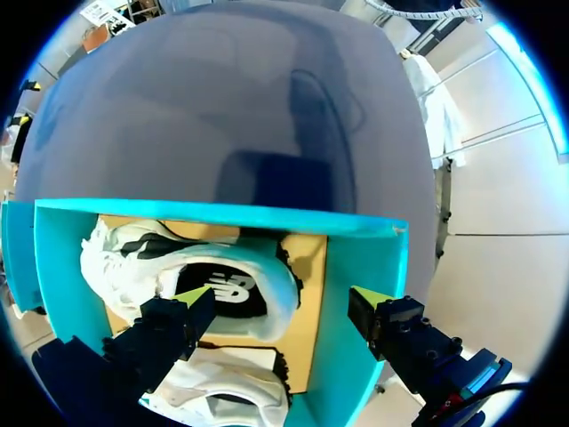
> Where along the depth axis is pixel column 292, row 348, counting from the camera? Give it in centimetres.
22.2 cm from the camera.
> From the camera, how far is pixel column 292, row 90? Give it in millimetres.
It's 247 mm away.
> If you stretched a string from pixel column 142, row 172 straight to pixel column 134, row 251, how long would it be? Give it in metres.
Approximately 0.141 m.
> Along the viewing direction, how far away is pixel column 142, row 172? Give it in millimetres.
Approximately 213 mm.
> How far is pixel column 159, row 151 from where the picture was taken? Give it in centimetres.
21.7 cm.
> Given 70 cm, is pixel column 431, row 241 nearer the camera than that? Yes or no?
yes
